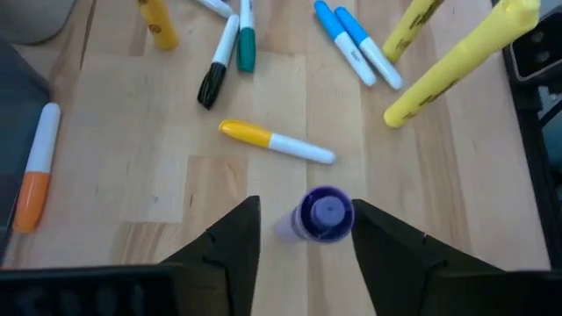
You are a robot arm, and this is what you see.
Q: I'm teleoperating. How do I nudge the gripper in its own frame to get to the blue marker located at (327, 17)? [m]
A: 0.026 meters to the right / 0.088 meters up / 0.171 meters forward
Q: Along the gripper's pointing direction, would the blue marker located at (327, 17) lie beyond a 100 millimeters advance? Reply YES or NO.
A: YES
